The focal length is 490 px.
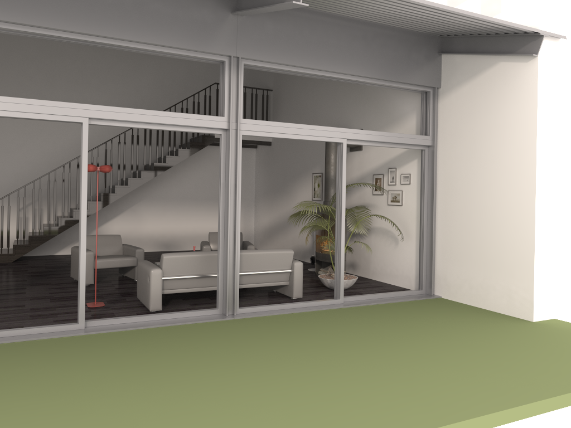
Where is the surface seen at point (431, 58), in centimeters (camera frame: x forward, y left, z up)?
(718, -212, 199)

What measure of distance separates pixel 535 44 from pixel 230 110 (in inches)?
146

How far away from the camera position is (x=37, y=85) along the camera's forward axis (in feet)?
38.8

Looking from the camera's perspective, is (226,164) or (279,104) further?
(279,104)

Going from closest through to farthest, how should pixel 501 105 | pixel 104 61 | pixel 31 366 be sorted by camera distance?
pixel 31 366 < pixel 501 105 < pixel 104 61

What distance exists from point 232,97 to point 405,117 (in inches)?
131

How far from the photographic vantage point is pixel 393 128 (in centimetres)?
821

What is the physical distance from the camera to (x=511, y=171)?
618 cm

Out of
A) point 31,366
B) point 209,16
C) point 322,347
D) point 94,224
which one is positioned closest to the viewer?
point 31,366

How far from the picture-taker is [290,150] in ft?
37.7

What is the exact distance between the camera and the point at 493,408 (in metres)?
3.43

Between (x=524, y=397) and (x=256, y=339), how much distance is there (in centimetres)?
244

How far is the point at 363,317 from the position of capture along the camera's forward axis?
5.94 m

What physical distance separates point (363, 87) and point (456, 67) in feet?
7.36

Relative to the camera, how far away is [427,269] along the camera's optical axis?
732cm

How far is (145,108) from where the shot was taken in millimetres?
12981

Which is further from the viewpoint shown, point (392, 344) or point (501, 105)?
point (501, 105)

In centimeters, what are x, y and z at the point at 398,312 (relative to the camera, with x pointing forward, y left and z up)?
(623, -143, -148)

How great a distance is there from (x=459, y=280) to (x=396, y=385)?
347 centimetres

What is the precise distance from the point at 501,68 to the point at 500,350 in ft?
11.7

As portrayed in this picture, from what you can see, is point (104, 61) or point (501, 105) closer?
point (501, 105)

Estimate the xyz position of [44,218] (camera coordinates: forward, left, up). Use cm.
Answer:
(1102, 536, -53)

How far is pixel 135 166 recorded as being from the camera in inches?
469
